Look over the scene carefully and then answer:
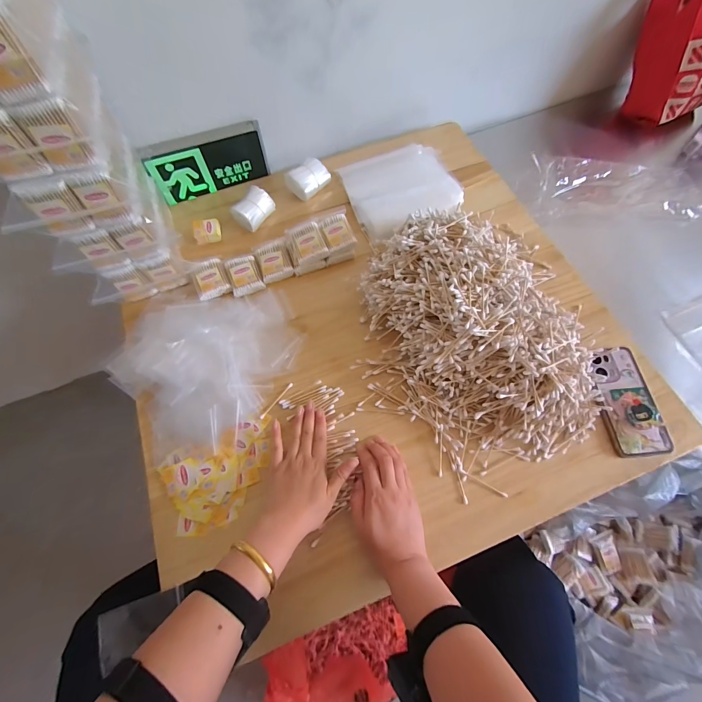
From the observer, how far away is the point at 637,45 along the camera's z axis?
0.807 m

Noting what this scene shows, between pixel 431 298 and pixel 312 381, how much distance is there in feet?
0.725

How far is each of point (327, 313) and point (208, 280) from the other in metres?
0.220

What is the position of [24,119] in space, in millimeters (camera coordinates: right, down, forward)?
(-351, -248, 366)

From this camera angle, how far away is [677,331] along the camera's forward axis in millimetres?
607

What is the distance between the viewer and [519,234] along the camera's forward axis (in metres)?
0.630

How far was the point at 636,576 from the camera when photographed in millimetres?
770

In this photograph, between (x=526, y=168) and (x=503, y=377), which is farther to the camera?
(x=526, y=168)

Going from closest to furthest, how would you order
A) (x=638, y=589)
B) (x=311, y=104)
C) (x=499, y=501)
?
1. (x=499, y=501)
2. (x=311, y=104)
3. (x=638, y=589)

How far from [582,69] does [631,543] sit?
1.138 m

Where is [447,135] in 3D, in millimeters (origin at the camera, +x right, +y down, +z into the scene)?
(207, -461, 728)

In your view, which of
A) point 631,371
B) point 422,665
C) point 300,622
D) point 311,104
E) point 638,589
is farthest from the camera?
point 638,589

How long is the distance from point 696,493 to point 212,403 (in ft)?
3.511

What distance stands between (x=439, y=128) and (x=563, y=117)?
559 mm

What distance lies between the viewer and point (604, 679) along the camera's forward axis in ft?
2.380

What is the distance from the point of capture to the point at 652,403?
1.614 feet

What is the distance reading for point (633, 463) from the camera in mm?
468

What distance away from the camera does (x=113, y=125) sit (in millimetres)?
509

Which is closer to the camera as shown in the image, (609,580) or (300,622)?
(300,622)

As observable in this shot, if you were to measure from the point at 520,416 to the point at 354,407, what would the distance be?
235 millimetres

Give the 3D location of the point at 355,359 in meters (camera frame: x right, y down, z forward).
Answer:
(0.008, 0.013, 0.545)

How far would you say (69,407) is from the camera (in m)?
1.077

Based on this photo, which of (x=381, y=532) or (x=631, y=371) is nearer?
(x=381, y=532)
